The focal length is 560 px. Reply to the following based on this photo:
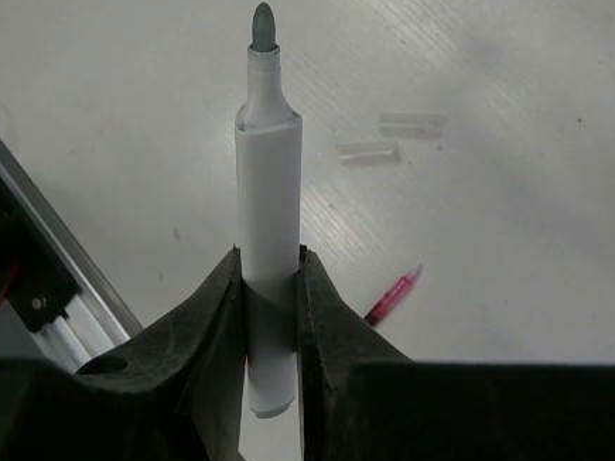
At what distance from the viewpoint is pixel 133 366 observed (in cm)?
7.4

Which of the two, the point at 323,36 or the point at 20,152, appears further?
the point at 20,152

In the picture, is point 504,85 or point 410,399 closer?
point 410,399

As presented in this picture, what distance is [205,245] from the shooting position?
452mm

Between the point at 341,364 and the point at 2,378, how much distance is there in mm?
50

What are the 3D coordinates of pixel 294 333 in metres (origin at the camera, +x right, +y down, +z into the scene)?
(-0.003, 0.024, 0.135)

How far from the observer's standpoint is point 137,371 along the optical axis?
0.07 m

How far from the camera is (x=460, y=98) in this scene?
0.37 metres

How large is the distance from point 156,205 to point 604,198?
33.5 centimetres

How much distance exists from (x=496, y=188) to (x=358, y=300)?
0.12 metres

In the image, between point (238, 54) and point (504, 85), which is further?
point (238, 54)

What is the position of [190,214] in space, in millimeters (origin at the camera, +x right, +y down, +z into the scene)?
(-97, -14, 455)

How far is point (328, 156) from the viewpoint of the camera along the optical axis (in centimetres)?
40.8

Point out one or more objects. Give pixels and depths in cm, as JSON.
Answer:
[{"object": "white pen", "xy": [269, 177], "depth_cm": 10.5}]

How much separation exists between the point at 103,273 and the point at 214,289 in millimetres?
415

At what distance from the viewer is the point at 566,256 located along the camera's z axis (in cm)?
35.6

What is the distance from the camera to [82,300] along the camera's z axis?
0.50 m

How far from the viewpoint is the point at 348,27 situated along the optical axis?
395mm
